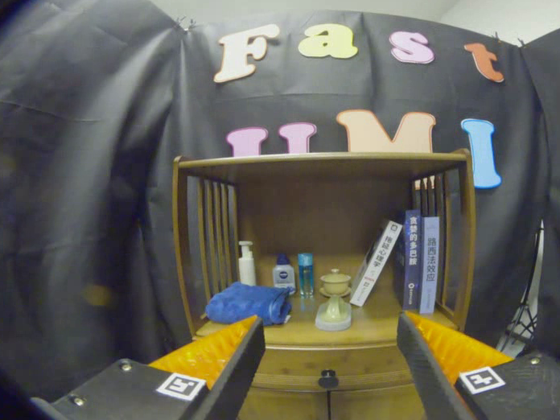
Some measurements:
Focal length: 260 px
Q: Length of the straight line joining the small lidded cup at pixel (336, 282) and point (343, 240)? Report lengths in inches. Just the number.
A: 6.5
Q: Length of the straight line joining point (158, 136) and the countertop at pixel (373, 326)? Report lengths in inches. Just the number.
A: 38.7
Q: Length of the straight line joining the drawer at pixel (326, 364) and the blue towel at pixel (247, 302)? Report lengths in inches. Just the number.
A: 8.5
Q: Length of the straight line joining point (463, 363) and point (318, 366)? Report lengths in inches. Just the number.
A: 16.8
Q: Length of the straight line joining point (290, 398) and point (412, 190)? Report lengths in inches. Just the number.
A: 27.8
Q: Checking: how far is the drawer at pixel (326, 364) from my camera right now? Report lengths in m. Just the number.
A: 0.404
